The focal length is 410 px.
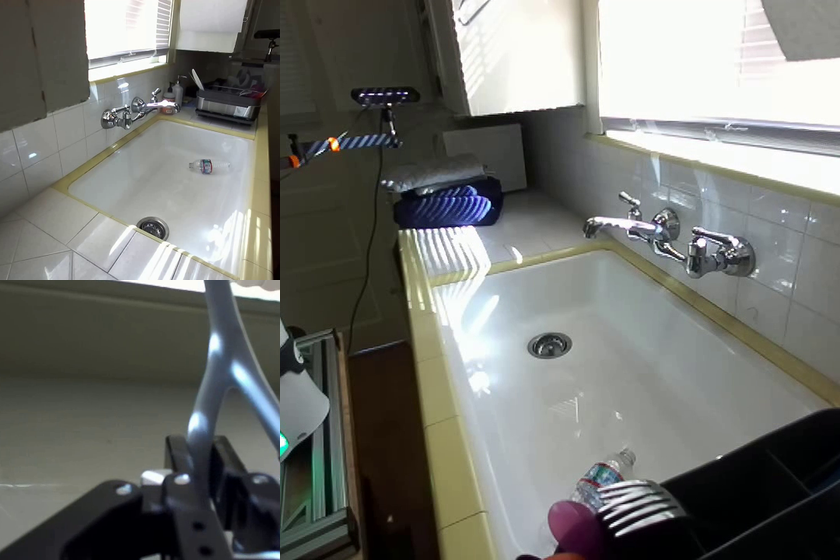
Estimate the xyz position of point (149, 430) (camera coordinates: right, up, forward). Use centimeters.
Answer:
(0.7, -0.8, 32.6)

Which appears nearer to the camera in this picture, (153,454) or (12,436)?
(12,436)

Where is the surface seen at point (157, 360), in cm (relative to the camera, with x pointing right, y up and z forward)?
(1.4, 4.9, 33.6)

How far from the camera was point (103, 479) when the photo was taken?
28.8 centimetres

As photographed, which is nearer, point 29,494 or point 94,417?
point 29,494

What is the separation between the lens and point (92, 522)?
10.4cm

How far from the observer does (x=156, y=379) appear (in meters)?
0.354

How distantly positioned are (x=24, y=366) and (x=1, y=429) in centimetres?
5.6

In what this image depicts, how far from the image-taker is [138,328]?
1.012ft

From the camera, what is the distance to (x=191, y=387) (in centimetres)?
36.8

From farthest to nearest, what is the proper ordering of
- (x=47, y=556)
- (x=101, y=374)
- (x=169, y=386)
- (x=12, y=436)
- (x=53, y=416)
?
(x=169, y=386) > (x=101, y=374) > (x=53, y=416) > (x=12, y=436) > (x=47, y=556)

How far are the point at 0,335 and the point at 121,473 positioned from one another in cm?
13.1

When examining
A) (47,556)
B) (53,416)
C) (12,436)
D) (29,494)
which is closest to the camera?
(47,556)

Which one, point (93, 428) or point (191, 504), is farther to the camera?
point (93, 428)

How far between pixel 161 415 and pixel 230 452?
18.8 centimetres

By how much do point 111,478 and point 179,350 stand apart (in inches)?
4.67

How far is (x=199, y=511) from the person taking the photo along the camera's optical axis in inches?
4.12

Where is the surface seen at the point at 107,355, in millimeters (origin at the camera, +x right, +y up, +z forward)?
(-26, 51, 323)

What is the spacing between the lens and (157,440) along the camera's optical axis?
1.058ft

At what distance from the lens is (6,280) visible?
259mm

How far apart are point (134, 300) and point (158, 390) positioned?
90mm

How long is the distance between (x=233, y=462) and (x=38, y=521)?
0.155 m

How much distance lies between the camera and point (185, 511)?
0.104 metres
